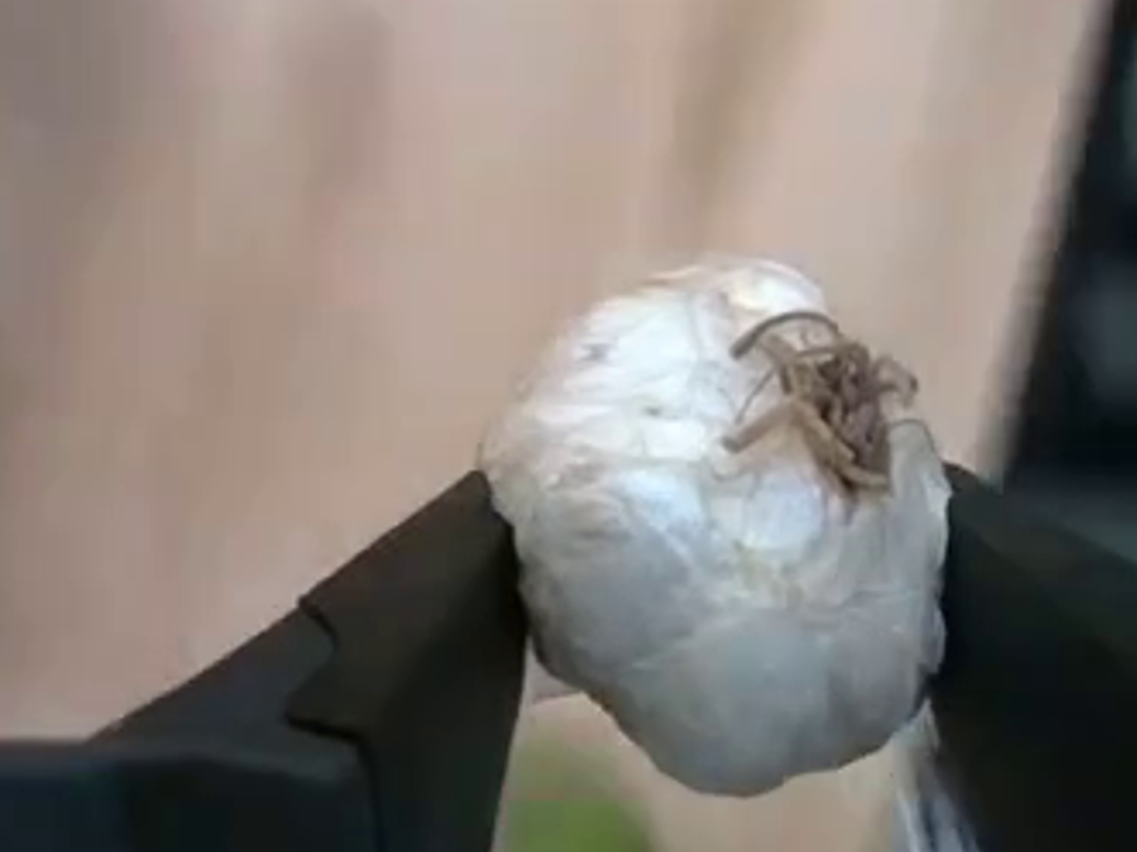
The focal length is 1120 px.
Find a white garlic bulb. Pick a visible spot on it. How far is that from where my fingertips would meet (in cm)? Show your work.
Where the fingertips would meet: pixel (729, 525), depth ~ 11.0 cm
White garlic bulb: pixel (719, 520), depth ~ 8.5 cm
Ahead = object depth - fingertip depth = 8.5 - 11.0 = -2.5 cm
Right of the fingertips ~ -0.3 cm
Down from the fingertips ~ -0.5 cm
Distance = sqrt(ahead**2 + right**2 + down**2) = sqrt((-2.5)**2 + (-0.3)**2 + (-0.5)**2) = 2.6 cm
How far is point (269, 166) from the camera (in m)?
0.267
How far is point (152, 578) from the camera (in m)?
0.263
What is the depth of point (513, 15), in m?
0.288
